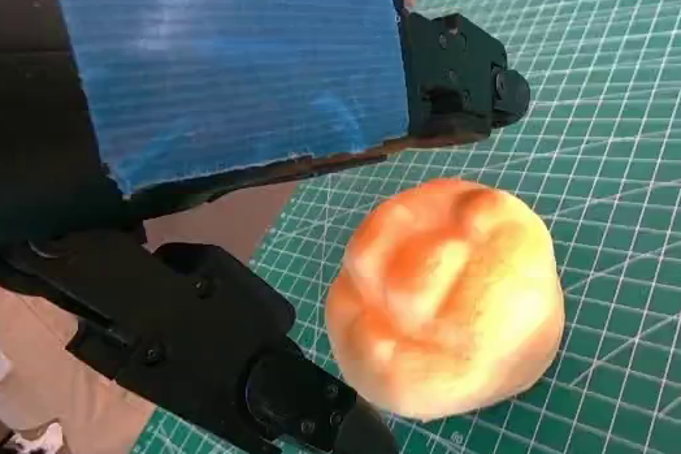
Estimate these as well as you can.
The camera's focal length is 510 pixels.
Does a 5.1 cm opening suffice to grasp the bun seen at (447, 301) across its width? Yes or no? no
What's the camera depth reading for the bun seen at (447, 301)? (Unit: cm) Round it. 14 cm
